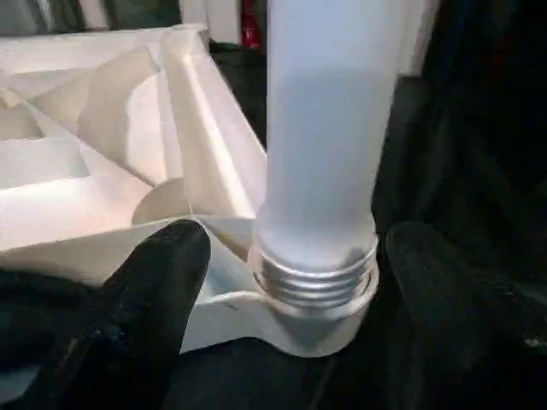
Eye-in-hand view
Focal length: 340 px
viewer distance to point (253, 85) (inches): 19.3
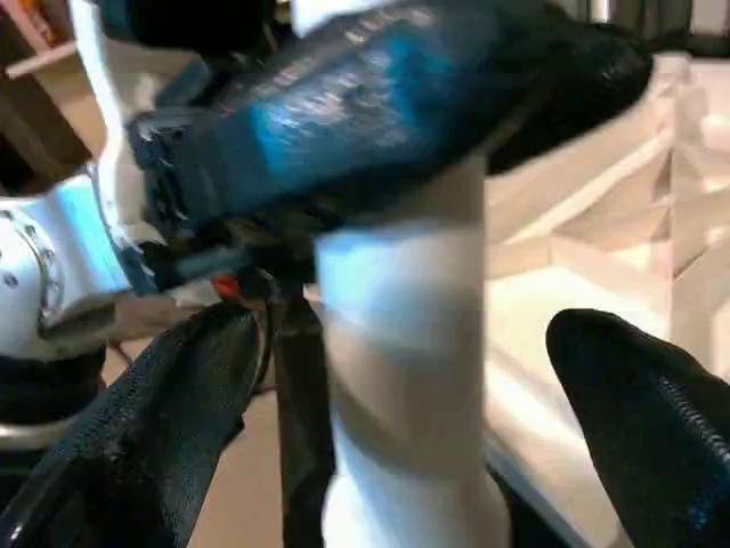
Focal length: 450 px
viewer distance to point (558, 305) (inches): 12.9
